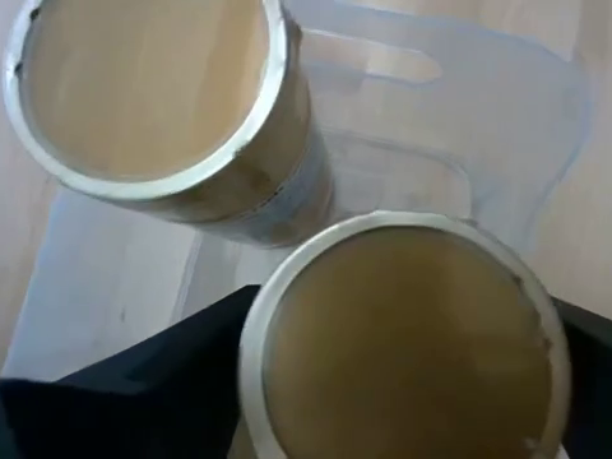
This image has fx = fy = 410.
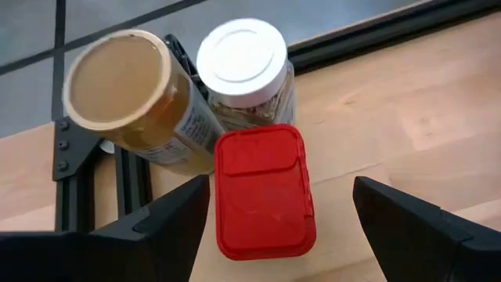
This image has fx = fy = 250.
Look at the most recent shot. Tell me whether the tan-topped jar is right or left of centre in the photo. Left
